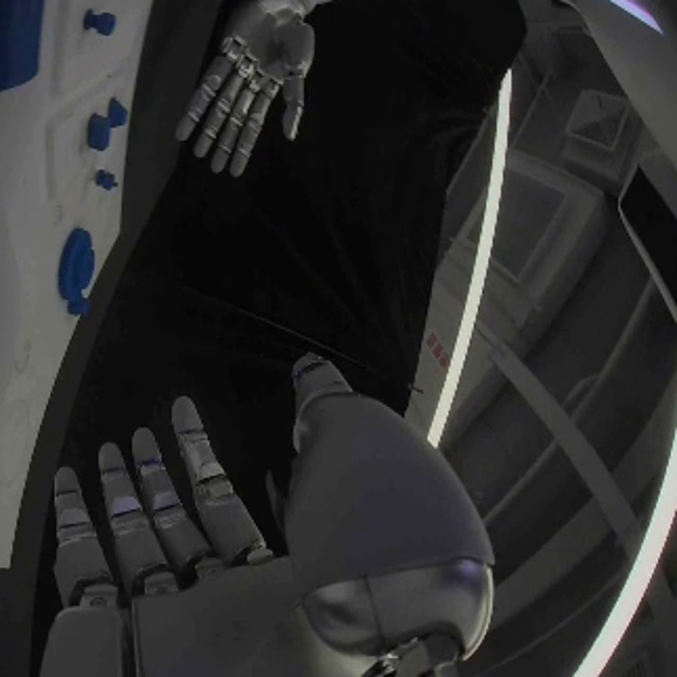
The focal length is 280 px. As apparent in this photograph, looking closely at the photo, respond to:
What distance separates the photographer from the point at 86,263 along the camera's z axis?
0.656 ft

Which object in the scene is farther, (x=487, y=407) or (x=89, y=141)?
(x=487, y=407)

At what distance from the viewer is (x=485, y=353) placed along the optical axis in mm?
2288

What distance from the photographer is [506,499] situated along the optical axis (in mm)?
2243

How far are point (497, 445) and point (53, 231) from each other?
9.691ft

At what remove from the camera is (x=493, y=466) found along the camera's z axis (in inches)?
93.82

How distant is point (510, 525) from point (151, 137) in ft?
10.28

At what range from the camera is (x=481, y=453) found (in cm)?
249.2

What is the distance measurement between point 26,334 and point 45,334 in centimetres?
4.3

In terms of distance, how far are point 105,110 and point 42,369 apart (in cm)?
19.7

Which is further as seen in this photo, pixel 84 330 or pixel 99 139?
pixel 84 330

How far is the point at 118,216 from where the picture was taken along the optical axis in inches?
11.90

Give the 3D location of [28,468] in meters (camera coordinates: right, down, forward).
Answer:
(-0.279, 0.085, 0.140)

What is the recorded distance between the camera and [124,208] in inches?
12.87

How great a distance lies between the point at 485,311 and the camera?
2.50 meters

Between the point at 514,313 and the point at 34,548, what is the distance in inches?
116.59

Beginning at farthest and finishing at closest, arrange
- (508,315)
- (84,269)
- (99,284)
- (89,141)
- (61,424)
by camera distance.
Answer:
1. (508,315)
2. (99,284)
3. (61,424)
4. (84,269)
5. (89,141)

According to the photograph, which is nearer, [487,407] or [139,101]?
[139,101]

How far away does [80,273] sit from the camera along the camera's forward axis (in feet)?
0.64

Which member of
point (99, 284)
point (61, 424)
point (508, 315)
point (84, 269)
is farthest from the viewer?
point (508, 315)

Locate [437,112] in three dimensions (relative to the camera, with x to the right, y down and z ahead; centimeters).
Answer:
(48.6, -84.1, 117.3)

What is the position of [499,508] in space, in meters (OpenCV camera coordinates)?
(1.577, 1.180, 2.276)

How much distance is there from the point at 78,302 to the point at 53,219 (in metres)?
0.10
